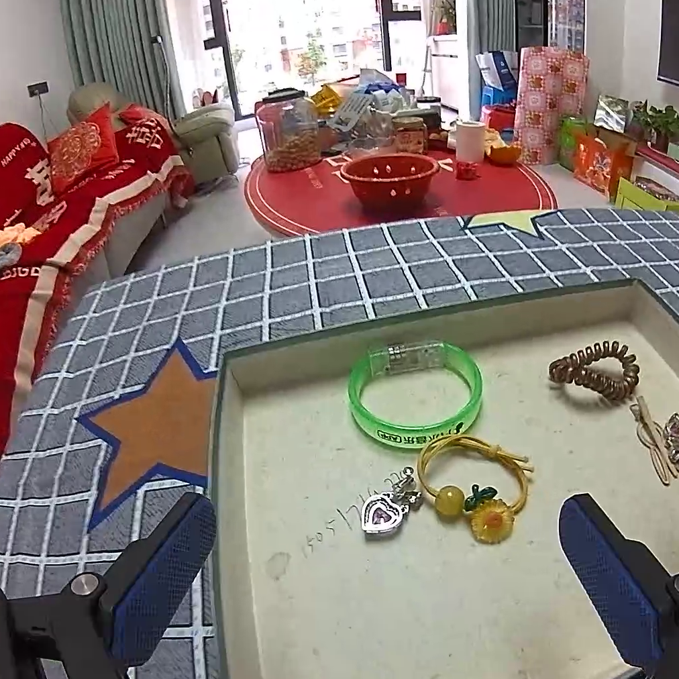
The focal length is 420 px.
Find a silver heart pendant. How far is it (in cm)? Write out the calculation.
Pixel: (384, 516)
Edges: (362, 514), (406, 514)
Size in the image = 406 - 362 = 44 px
Physical size ≈ 2.0 cm
Distance = focal length * physical size / size in the image = 420 * 2.0 / 44 = 19.1 cm
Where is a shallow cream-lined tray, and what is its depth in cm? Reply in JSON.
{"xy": [429, 640], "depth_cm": 14.4}
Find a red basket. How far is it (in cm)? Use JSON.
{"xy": [388, 182], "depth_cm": 64.3}
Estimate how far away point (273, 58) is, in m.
3.255
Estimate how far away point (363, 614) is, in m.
0.154
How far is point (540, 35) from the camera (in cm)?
202.3
